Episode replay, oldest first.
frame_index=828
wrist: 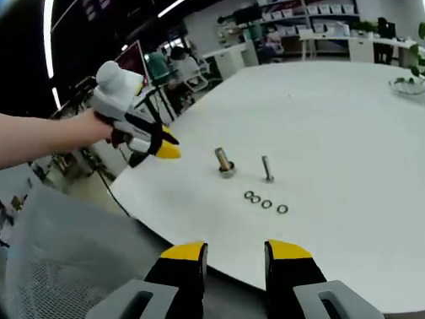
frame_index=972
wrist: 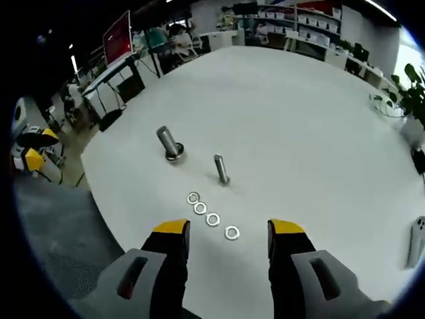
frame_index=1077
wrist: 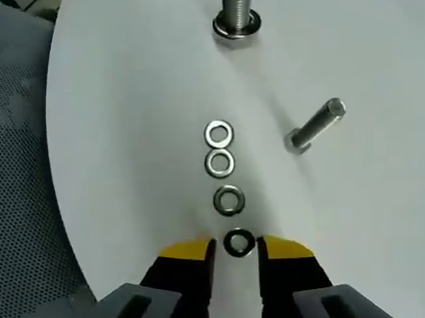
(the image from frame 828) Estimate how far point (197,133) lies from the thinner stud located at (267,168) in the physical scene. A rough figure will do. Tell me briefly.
It comes to 34 centimetres.
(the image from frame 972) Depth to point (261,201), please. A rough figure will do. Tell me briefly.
Estimated at 18 centimetres.
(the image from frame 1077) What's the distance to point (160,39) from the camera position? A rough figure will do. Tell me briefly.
About 16 centimetres.
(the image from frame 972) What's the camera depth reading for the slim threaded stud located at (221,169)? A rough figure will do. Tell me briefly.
17 centimetres, roughly.
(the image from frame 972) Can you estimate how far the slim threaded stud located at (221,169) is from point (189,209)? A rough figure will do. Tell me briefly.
They're about 7 centimetres apart.
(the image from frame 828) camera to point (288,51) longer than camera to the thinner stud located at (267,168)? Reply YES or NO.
YES
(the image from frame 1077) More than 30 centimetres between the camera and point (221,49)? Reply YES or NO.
NO
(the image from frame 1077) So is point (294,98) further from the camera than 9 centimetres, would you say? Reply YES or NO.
YES
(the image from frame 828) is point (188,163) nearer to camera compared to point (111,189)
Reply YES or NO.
YES
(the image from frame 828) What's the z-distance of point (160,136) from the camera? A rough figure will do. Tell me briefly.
I'd estimate 30 centimetres.
